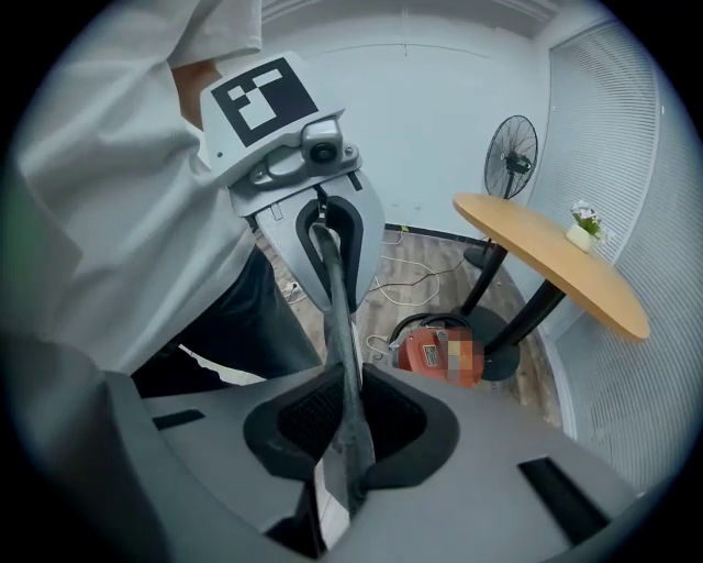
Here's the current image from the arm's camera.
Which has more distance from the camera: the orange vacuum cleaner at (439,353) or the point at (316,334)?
the point at (316,334)
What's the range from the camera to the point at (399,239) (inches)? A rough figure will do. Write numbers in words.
seventy-two inches
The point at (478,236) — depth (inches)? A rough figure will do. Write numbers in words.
sixty-nine inches
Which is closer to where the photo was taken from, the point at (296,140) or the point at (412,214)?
the point at (296,140)
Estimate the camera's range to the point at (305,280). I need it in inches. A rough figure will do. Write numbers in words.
five inches
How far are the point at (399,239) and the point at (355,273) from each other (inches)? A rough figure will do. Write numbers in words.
seventy-three inches
